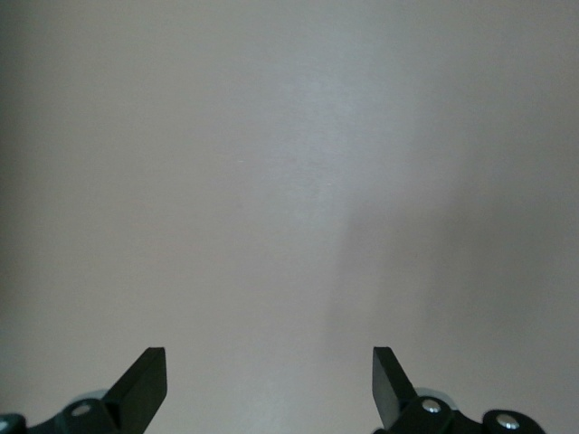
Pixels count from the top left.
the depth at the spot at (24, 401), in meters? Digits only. 0.489
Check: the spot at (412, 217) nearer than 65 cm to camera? yes
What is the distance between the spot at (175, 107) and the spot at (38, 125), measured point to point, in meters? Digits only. 0.186
